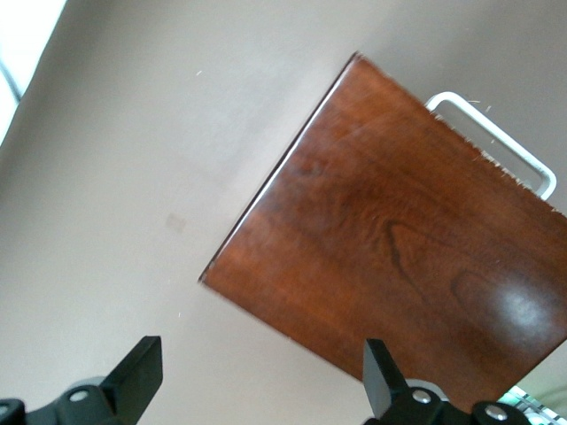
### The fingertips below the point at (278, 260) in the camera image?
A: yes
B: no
A

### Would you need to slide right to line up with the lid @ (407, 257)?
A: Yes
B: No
A

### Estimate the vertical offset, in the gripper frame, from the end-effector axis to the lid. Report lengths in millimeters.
9 mm up

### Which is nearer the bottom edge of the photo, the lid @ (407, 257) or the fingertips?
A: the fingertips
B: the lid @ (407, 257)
A

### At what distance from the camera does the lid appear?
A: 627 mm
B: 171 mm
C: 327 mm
C

